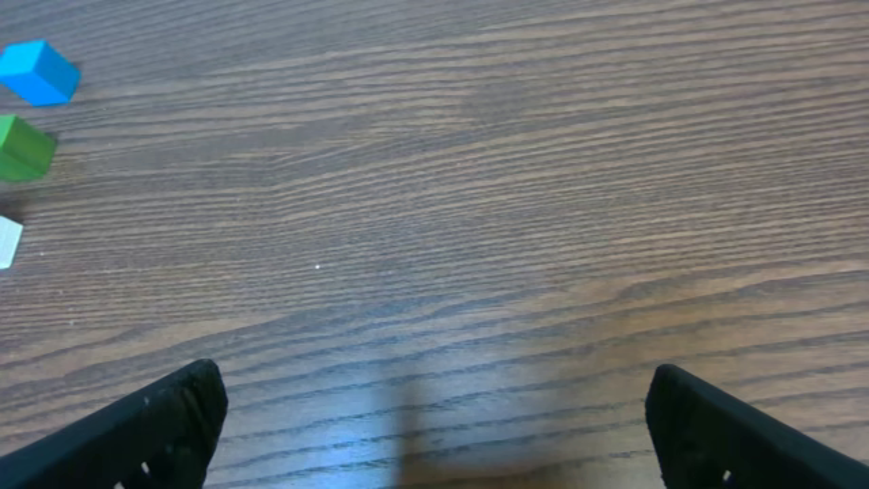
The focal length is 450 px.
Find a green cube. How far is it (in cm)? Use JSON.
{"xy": [25, 144], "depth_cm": 25.3}
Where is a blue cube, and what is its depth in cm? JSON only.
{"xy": [37, 74], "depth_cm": 27.3}
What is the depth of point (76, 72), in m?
0.294
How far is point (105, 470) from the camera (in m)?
0.066
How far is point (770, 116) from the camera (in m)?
0.215
